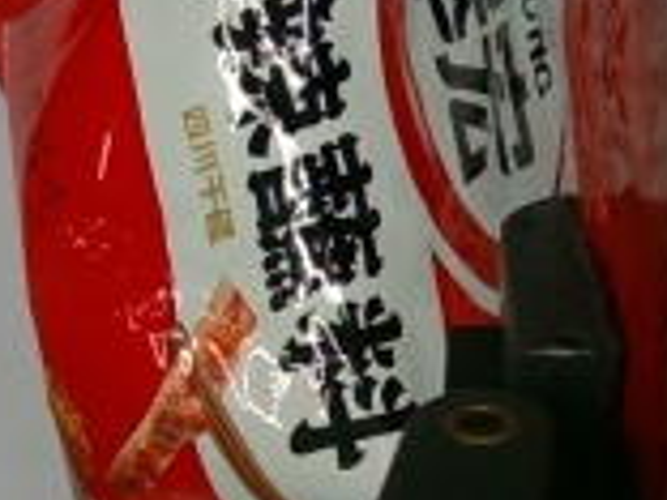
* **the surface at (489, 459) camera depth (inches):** 2.7
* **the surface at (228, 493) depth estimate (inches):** 7.4
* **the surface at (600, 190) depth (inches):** 3.4
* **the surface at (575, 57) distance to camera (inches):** 3.6
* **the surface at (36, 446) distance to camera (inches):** 9.0
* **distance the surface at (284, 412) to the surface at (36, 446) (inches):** 2.9
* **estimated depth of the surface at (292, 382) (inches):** 7.3
